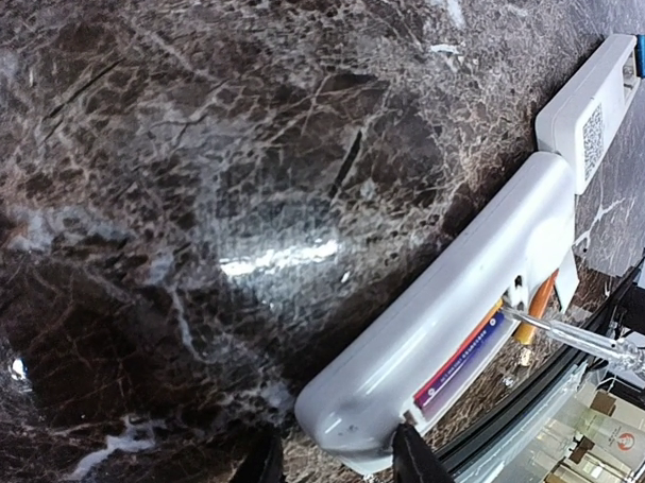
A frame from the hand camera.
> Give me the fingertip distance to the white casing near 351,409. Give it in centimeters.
1.6 centimetres
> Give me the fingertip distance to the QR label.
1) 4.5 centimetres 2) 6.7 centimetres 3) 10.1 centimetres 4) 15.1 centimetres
4)
